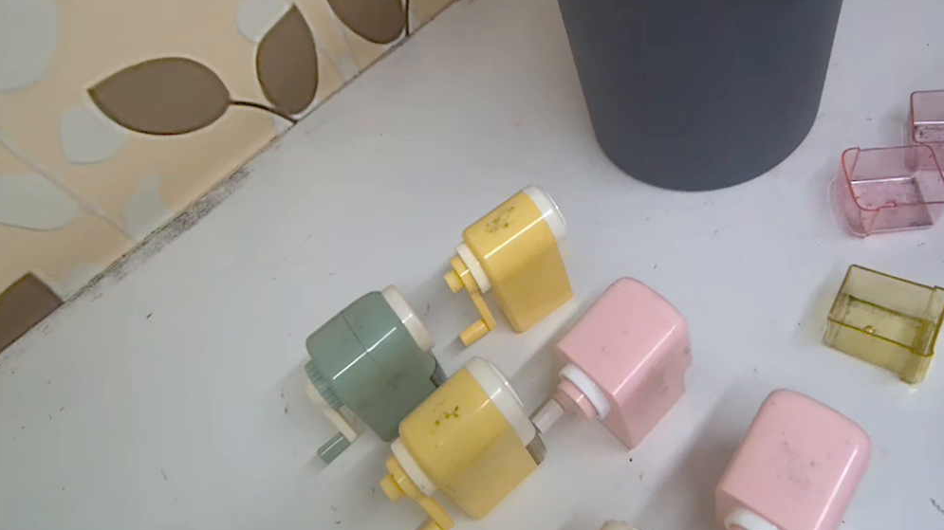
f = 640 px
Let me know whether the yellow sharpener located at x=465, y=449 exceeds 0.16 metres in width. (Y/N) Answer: N
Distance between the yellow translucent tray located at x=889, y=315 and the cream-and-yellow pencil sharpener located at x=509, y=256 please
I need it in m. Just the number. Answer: 0.24
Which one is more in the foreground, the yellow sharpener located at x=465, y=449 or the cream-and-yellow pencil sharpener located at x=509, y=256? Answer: yellow sharpener
